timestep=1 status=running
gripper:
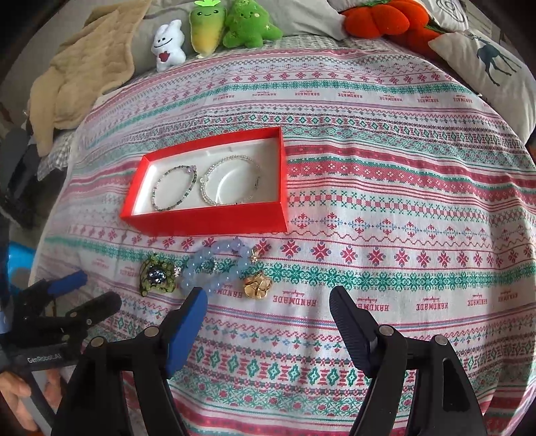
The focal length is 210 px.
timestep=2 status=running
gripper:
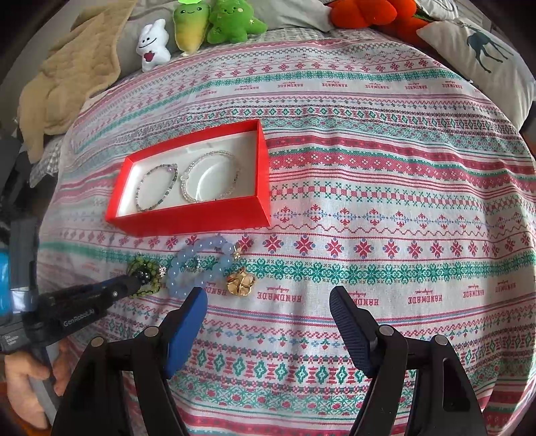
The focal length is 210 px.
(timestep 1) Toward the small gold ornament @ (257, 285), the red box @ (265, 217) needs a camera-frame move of 0.01 m left, 0.06 m down and 0.01 m forward.
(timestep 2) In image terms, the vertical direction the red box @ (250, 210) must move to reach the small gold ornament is down.
